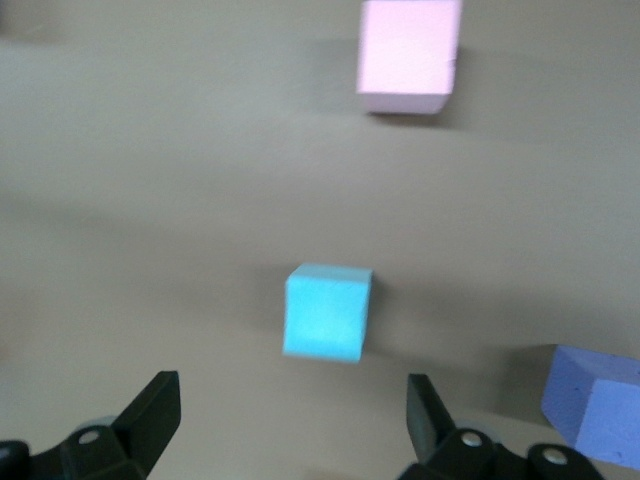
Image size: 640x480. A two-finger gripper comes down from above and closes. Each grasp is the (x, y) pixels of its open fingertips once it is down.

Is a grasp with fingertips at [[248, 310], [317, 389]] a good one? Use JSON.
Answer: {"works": false, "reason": "slips"}

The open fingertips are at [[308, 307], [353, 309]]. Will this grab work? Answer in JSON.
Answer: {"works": false, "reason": "too_narrow"}

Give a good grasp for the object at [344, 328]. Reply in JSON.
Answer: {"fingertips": [[283, 304], [379, 312]]}

